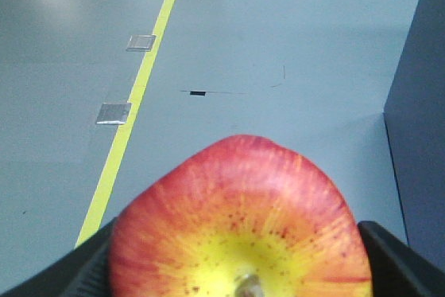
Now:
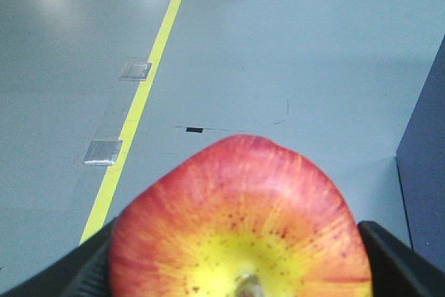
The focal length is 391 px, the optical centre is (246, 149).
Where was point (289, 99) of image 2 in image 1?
[285, 65]
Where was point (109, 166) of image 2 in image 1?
[120, 125]
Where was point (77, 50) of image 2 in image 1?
[83, 26]
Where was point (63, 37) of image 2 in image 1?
[70, 15]
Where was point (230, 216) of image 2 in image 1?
moved
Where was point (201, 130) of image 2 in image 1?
[204, 93]
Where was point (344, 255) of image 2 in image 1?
moved
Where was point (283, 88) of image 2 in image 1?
[279, 56]
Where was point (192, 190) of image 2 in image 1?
moved
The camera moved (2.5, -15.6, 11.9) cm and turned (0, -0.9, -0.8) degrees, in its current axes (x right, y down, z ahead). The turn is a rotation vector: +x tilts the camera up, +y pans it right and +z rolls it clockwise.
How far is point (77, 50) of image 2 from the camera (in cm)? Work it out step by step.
Match in image 1: (83, 26)
Lens distortion: small
Without the rotation = (83, 26) rotated by (0, 0.9, 0.8) degrees = (92, 25)
Disparity in y = 25 - 50 = -25 px
Pixels from centre = 25 - 149 = -124 px
Depth = (focal length * move down - pixels from centre * move ahead) / disparity = (391 * (-15.6) - (-124) * 11.9) / (-25) = (-6099.6 - (-1475.6)) / (-25) = -4624 / (-25) = 185.0 cm
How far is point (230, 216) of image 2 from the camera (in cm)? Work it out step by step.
Match in image 1: it moved, so can't triangulate
Estimated depth: about 10.1 cm
